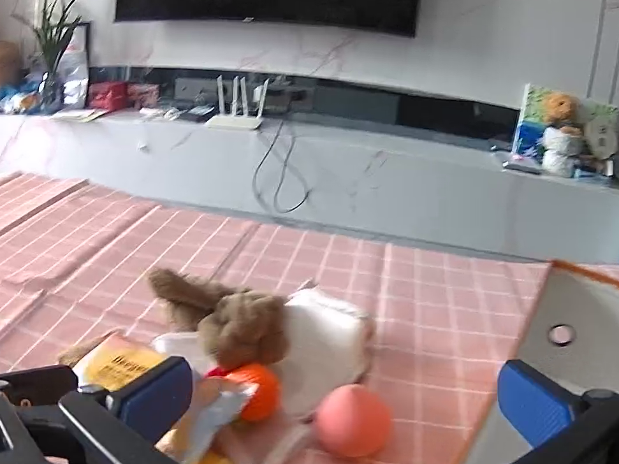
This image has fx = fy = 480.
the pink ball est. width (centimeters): 5
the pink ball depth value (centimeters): 30
